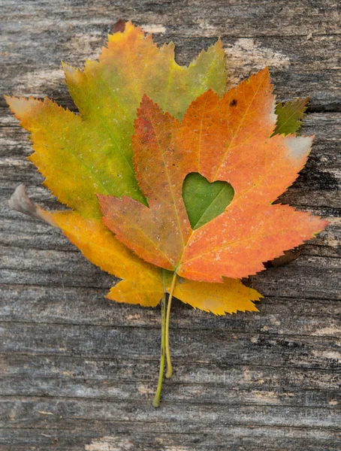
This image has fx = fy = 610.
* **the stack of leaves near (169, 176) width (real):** 11.2 cm.
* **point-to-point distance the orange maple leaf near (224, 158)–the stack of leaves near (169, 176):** 2.3 cm.
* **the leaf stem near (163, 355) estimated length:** 5.1 cm.
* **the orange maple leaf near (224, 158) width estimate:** 8.0 cm.
